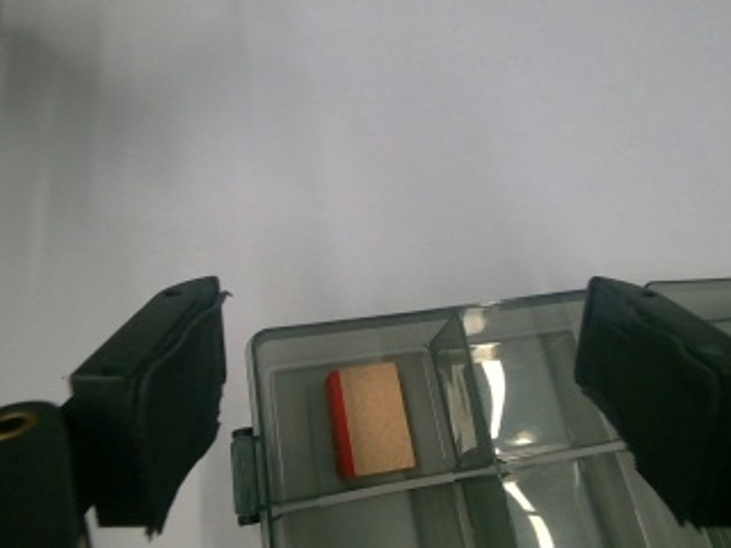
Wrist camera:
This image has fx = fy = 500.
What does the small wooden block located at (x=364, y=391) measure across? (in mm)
24 millimeters
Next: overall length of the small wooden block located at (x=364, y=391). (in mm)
35 millimeters
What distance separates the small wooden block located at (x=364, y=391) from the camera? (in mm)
167 millimeters
